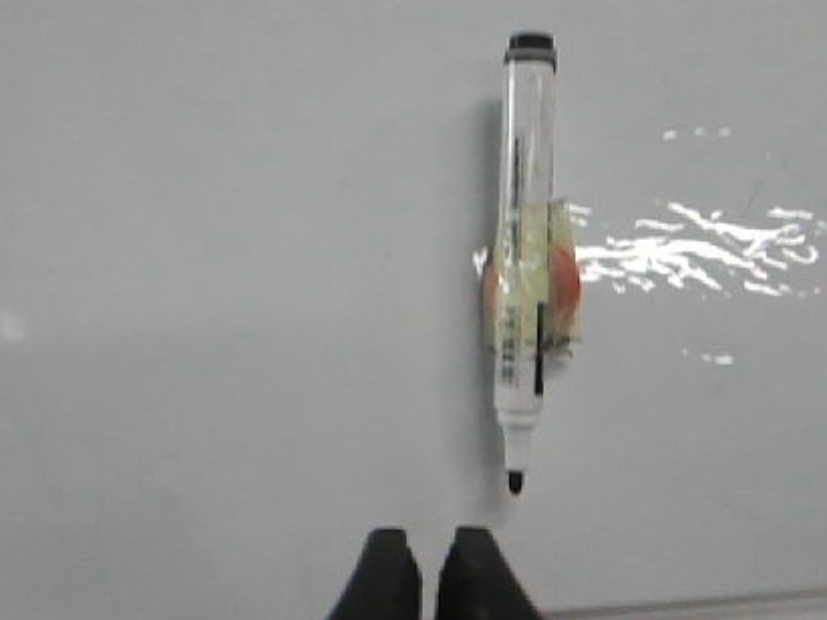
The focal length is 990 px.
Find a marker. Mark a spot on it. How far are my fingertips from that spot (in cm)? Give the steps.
Where the fingertips would meet: pixel (426, 600), depth ≈ 11.6 cm
Marker: pixel (520, 256), depth ≈ 28.4 cm
Ahead = object depth - fingertip depth = 28.4 - 11.6 = 16.8 cm
Right of the fingertips ≈ 2.6 cm
Down from the fingertips ≈ -5.1 cm
Straight-line distance = √(ahead² + right² + down²) = √(16.8² + 2.6² + (-5.1)²) = 17.7 cm
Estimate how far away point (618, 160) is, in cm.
30.8
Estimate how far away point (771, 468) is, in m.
0.310
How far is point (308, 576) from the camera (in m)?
0.309
